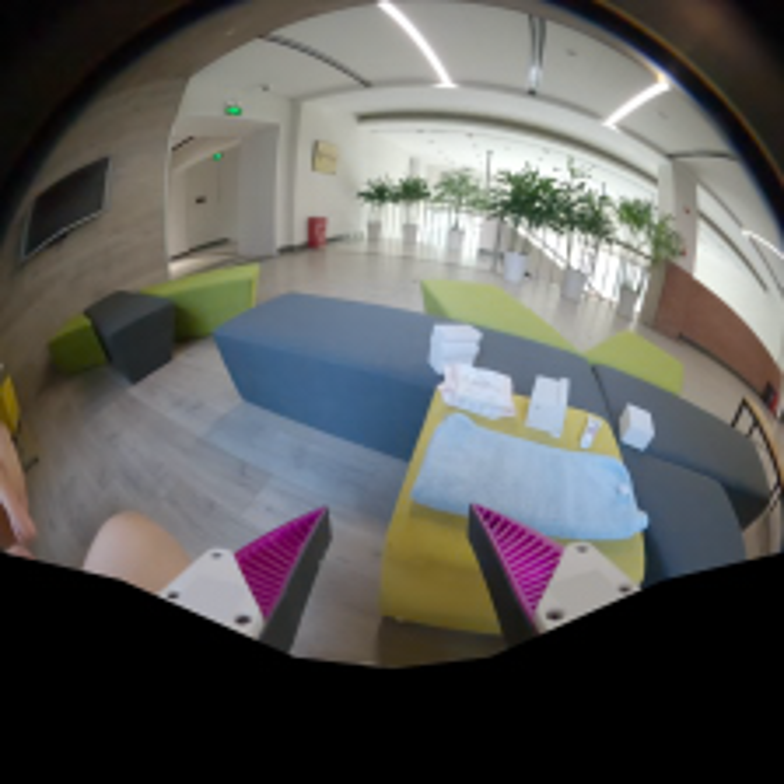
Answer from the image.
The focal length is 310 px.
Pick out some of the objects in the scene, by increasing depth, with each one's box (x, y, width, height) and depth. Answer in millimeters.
1. light blue towel: [413, 413, 235, 126]; 375 mm
2. white box: [525, 374, 45, 64]; 501 mm
3. white box: [620, 406, 34, 46]; 551 mm
4. white tissue pack: [430, 326, 53, 48]; 734 mm
5. green bench: [49, 262, 210, 112]; 1584 mm
6. potted green plant: [553, 158, 39, 143]; 2775 mm
7. potted green plant: [564, 189, 52, 112]; 2884 mm
8. potted green plant: [490, 164, 66, 120]; 3053 mm
9. red bin: [308, 217, 18, 31]; 4614 mm
10. potted green plant: [434, 168, 46, 84]; 5006 mm
11. potted green plant: [396, 175, 34, 70]; 5230 mm
12. potted green plant: [357, 178, 35, 64]; 5457 mm

